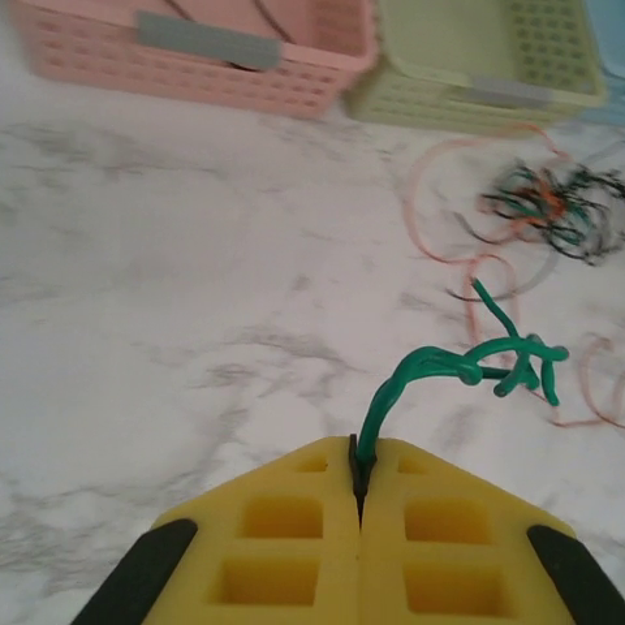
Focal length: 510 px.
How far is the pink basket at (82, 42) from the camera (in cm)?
30.5
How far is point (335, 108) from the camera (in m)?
0.405
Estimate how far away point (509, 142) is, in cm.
47.9
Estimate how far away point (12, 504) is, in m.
0.265
